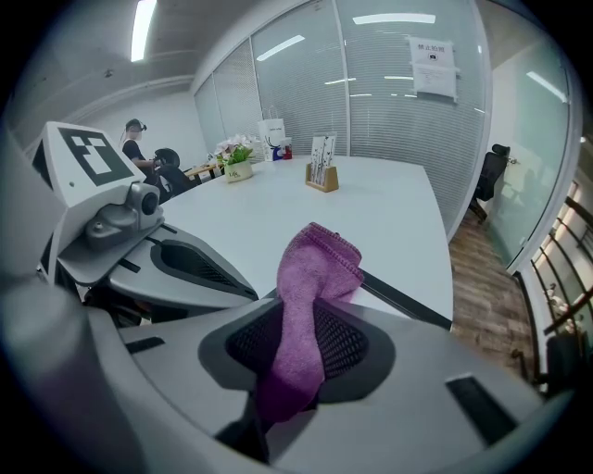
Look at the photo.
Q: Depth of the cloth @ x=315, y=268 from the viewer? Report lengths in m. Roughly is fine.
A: about 0.12 m
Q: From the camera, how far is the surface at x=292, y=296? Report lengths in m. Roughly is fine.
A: about 0.11 m
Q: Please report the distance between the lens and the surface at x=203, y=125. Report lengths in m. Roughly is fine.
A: about 2.38 m
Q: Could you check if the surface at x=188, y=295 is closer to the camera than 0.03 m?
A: no
